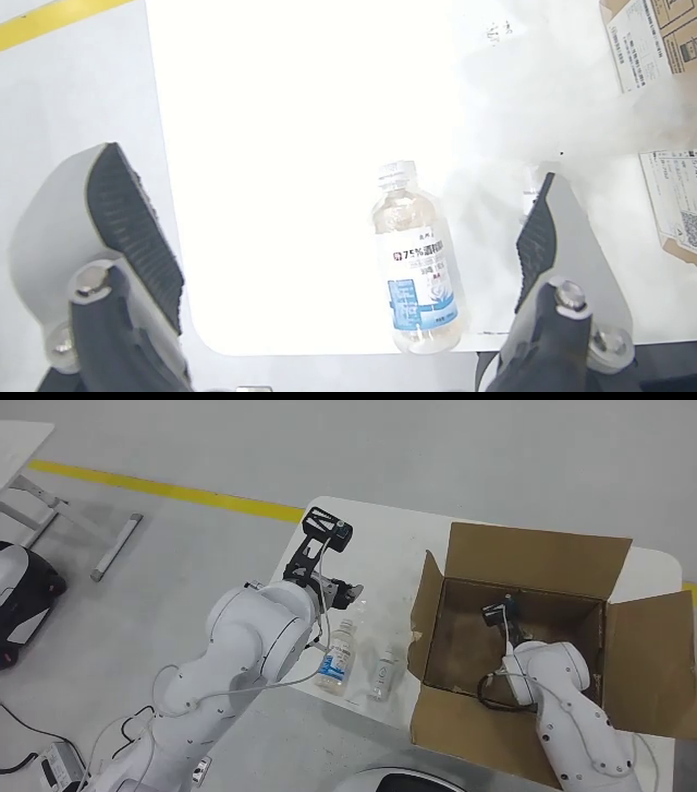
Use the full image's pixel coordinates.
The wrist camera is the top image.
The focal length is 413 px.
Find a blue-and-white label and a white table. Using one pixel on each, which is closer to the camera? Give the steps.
Blue-and-white label: at (412, 269), depth ≈ 36.9 cm
White table: at (321, 2), depth ≈ 45.6 cm
Depths: 36.9 < 45.6
Answer: blue-and-white label
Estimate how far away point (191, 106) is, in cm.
50.9
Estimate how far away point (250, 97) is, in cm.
48.5
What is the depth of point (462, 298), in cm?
41.8
